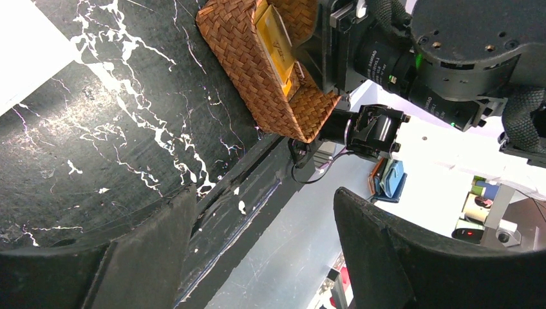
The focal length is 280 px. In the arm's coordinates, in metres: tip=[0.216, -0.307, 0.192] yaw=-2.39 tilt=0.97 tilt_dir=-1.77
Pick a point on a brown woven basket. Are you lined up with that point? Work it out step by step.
Brown woven basket: at (290, 115)
Going straight down, the gripper lands at: (119, 130)
Gap right in the picture: about 0.162 m
Gap up in the picture: about -0.004 m
Picture right, in the arm's axes = (cos(yaw), sin(yaw)) = (cos(-2.39), sin(-2.39)) = (-0.731, -0.683)
Picture up, in the arm's axes = (-sin(yaw), cos(yaw)) = (0.683, -0.731)
Move = gap right * picture right + gap up * picture up = 0.162 * (-0.731, -0.683) + (-0.004) * (0.683, -0.731) = (-0.121, -0.108) m
Target = tip + move = (0.216, -0.307) + (-0.121, -0.108) = (0.095, -0.415) m
Distance to move = sqrt((-0.121)^2 + (-0.108)^2) = 0.162 m
Lined up (within 0.02 m)? 0.162 >= 0.02, so no
